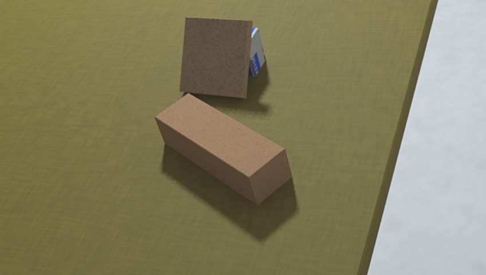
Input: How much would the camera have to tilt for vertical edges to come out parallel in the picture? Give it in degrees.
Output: 40
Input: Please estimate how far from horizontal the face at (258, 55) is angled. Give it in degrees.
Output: 90
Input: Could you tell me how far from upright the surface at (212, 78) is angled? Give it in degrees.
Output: 41
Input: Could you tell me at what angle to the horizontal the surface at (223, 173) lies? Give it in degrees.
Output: 90
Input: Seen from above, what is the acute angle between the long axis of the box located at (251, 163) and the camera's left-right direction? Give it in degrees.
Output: 49
